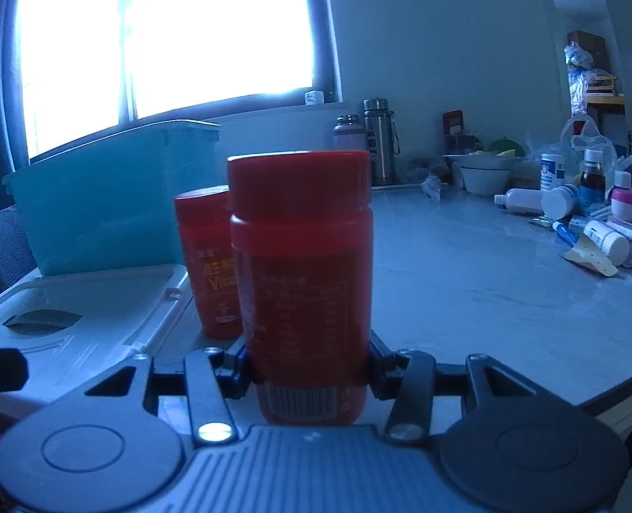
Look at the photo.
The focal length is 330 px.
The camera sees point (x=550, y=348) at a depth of 16.7 cm.
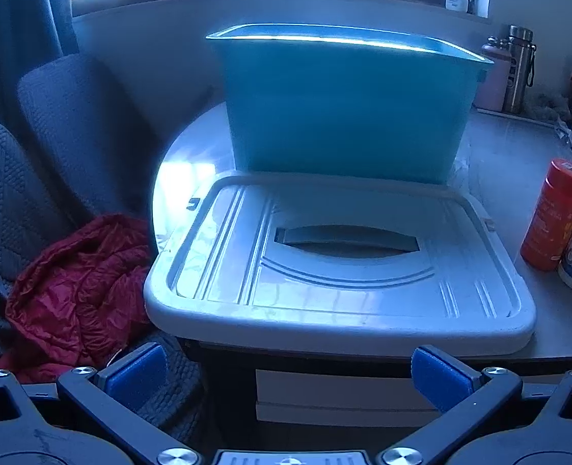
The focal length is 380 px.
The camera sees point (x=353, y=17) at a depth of 88.4 cm.
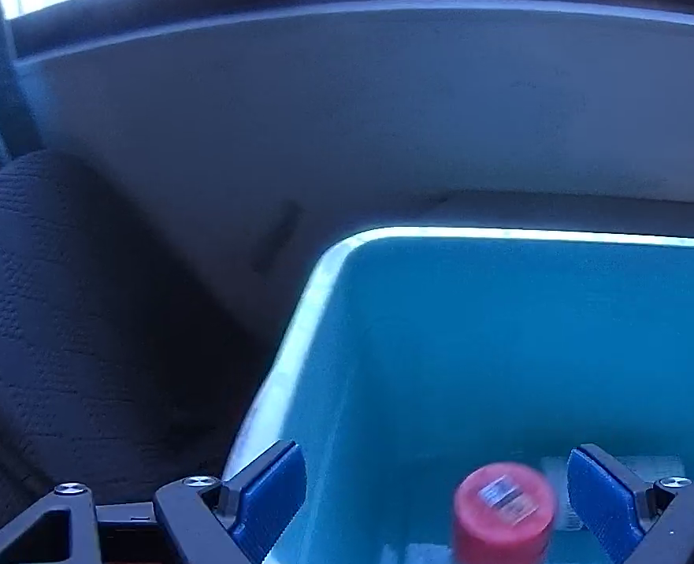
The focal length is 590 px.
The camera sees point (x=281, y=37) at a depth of 73.0 cm.
